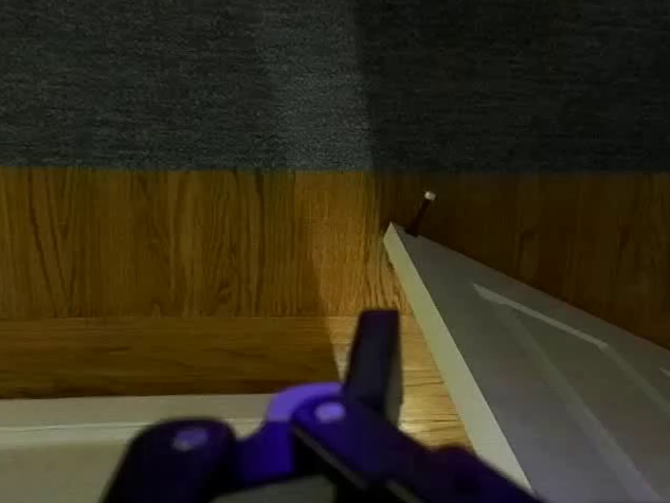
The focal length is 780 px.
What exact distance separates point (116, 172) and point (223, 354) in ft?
1.137

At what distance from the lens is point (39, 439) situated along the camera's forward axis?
126.3 cm

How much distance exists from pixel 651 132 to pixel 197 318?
2.798 ft

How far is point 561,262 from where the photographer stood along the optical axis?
4.524 ft

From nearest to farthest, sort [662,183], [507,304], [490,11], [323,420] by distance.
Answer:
1. [323,420]
2. [507,304]
3. [490,11]
4. [662,183]

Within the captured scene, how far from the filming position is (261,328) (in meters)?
1.379

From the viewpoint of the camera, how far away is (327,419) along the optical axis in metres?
0.115

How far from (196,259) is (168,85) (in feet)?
0.923

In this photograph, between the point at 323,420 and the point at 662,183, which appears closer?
the point at 323,420

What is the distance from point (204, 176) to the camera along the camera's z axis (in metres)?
1.301

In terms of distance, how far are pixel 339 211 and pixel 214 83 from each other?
0.279m

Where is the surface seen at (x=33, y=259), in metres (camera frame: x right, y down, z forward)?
(-0.467, 0.015, 1.329)

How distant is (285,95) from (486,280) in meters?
0.432

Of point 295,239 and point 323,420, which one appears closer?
point 323,420

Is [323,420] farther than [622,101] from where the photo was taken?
No

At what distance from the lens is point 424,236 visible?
4.424ft

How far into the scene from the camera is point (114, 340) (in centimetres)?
137.0

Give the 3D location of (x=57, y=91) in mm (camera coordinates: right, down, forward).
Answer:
(-403, -236, 1253)

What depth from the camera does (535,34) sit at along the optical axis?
1258 millimetres

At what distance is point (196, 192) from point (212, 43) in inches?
9.17

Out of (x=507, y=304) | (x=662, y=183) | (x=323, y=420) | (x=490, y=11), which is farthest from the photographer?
(x=662, y=183)

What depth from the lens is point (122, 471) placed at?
0.352 feet

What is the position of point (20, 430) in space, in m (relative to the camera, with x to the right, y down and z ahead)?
(-0.471, 0.275, 1.280)
